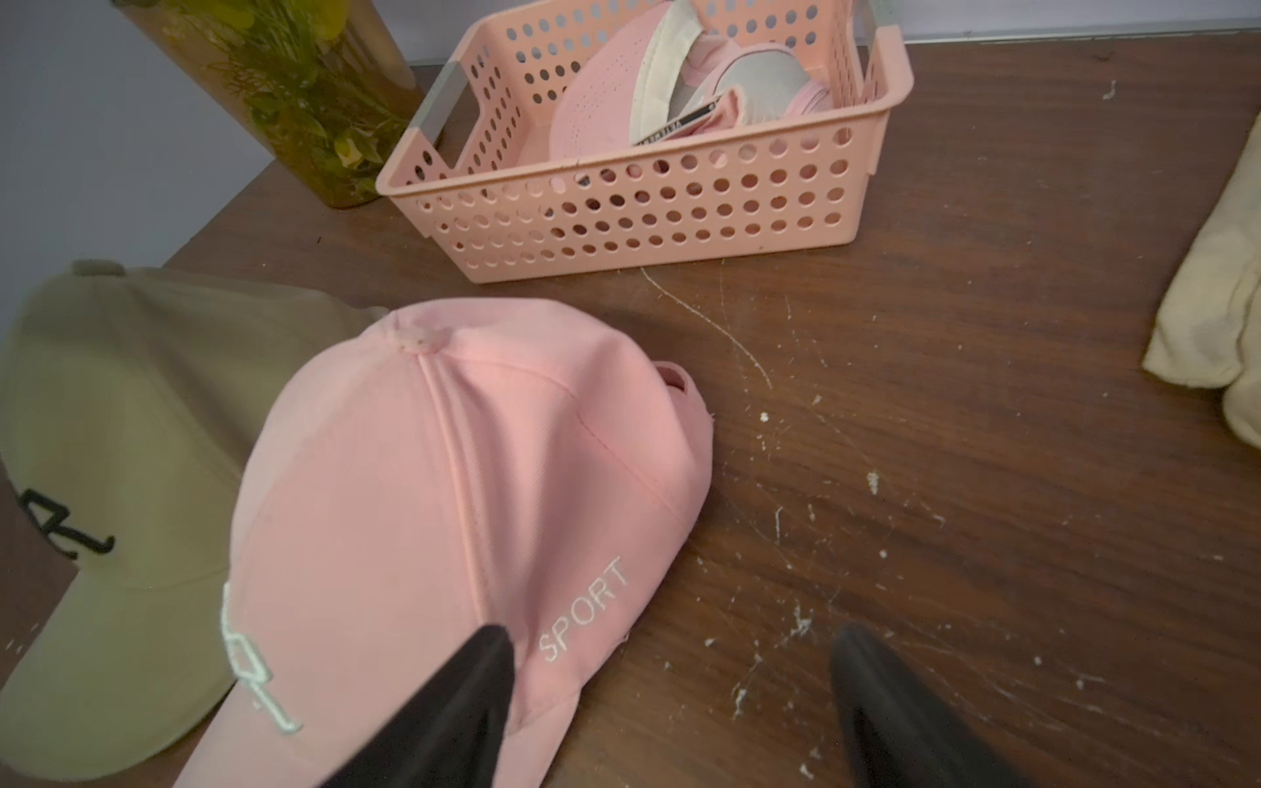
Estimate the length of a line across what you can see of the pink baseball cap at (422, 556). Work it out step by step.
Actual size ≈ 14.8 cm
Opposite edges: (234, 516), (645, 605)
Size in pixels = √((645 − 234)² + (605 − 516)²) = 421 px
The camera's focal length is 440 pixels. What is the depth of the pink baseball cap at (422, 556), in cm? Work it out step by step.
Depth = focal length × actual size ÷ size in pixels = 440 × 14.8 ÷ 421 = 15.5 cm
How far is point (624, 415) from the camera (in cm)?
18.3
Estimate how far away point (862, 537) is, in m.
0.196
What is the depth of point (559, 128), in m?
0.360
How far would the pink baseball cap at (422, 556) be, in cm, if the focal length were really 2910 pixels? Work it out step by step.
Depth = focal length × actual size ÷ size in pixels = 2910 × 14.8 ÷ 421 = 102.3 cm
